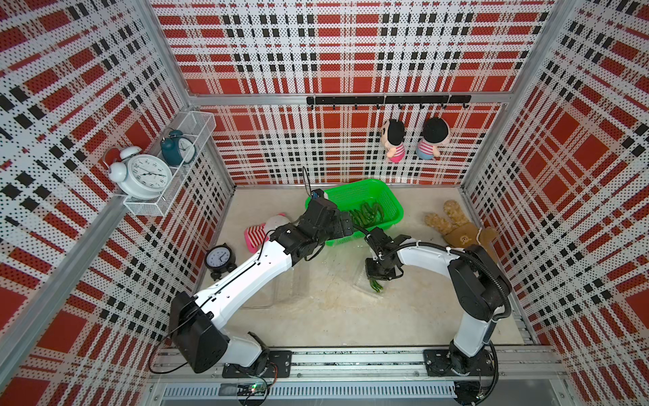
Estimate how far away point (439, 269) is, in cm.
56.7
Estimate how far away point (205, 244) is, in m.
1.06
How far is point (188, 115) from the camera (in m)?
0.88
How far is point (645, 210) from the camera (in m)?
0.54
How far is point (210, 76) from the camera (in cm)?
86.5
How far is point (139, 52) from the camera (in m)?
0.71
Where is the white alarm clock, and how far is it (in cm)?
(138, 176), 62.3 cm
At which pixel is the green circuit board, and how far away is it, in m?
(251, 389), 0.703 m
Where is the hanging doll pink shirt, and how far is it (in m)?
(393, 132), 0.936 m
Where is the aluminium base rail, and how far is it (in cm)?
(318, 378), 73.5 cm
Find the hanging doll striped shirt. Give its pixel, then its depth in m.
(436, 132), 0.940 m
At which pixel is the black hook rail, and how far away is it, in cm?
(354, 100), 90.1 cm
